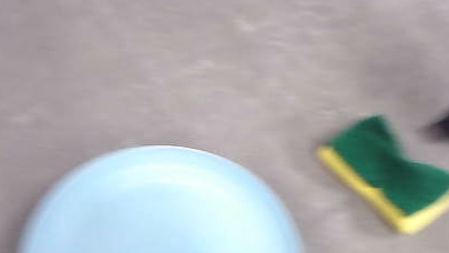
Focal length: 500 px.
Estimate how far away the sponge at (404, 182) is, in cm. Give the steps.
Physical size ≈ 11.3 cm
Edge pixels: (345, 128), (440, 215)
Apparent size = √((440 − 345)² + (215 − 128)²) = 129 px
Depth = focal length × physical size ÷ apparent size = 500 × 11.3 ÷ 129 = 43.8 cm
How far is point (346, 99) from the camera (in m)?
0.518
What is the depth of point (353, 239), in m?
0.428
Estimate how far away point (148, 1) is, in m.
0.560
